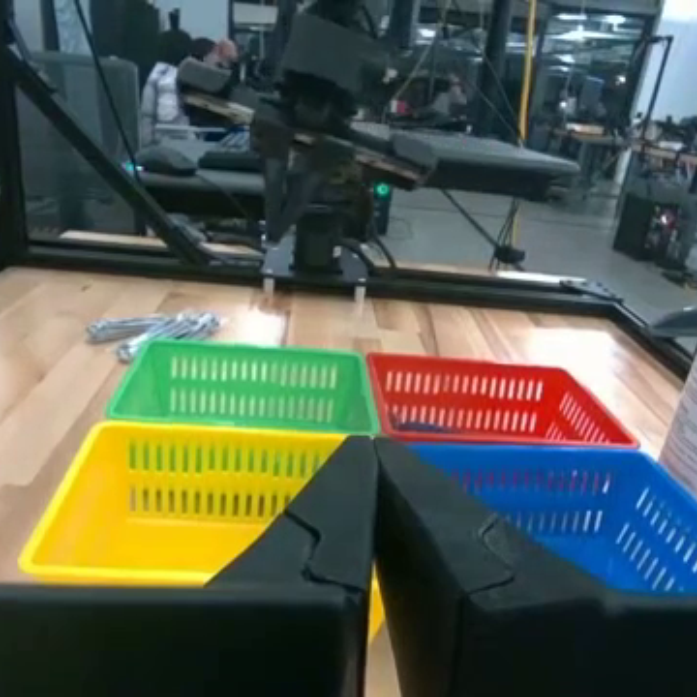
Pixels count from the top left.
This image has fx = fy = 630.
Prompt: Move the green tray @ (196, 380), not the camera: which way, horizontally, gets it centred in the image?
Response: right

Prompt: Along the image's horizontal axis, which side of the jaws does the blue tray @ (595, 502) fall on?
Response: right

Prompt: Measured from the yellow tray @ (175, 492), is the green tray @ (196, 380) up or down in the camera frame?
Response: up

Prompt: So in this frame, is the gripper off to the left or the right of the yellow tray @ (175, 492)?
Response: right

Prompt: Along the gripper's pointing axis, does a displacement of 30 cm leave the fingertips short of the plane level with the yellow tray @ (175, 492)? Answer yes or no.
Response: No.

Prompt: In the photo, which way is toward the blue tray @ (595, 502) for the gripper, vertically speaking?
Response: down

